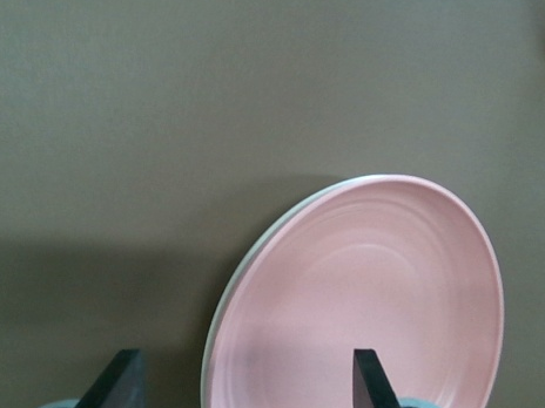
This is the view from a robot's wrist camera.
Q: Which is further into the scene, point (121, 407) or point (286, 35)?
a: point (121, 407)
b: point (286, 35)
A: b: point (286, 35)
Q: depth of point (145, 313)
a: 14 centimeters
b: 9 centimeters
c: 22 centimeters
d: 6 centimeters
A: c: 22 centimeters
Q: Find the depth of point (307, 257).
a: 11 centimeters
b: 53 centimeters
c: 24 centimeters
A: c: 24 centimeters
